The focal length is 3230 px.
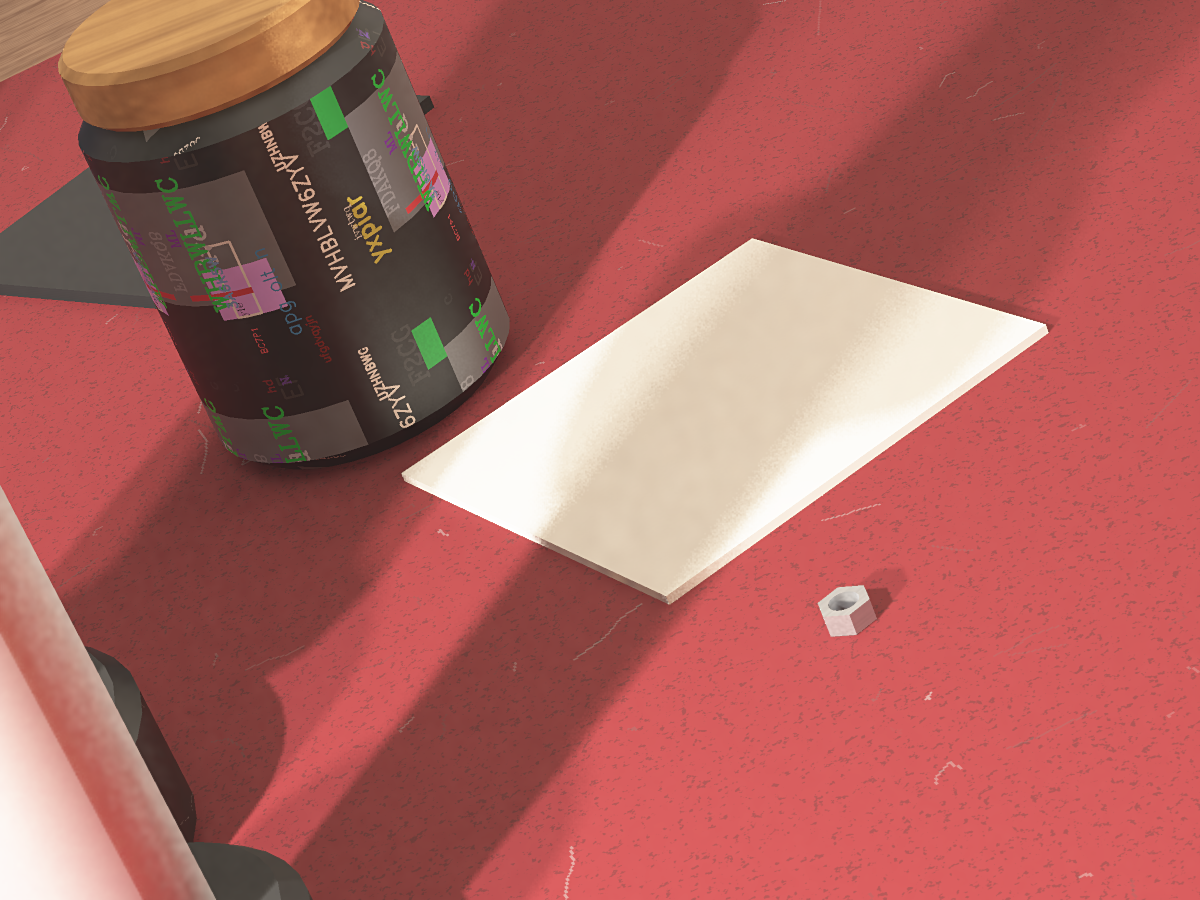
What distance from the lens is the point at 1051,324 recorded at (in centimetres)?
70.3

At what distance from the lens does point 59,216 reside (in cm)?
96.1

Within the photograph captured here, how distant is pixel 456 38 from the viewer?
98.3cm

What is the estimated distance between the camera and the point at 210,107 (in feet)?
2.353

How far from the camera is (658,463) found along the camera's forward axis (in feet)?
2.319

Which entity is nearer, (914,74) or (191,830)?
(191,830)

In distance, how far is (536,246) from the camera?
832 millimetres

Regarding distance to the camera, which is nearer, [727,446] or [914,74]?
[727,446]

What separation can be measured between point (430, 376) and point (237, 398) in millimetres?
46

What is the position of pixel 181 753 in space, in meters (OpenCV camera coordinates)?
(-0.088, 0.064, 0.678)

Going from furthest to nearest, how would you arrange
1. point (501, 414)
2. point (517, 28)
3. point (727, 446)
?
point (517, 28) > point (501, 414) > point (727, 446)

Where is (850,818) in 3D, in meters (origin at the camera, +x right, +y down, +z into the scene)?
(0.045, 0.066, 0.576)

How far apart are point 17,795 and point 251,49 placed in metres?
0.246

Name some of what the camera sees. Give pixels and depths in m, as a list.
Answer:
- jar (287,219): 0.728 m
- tile (719,414): 0.716 m

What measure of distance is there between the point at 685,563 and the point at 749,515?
0.018m

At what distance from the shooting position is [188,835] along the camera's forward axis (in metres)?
0.637

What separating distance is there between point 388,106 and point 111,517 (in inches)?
5.00

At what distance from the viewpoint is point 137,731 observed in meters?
0.627
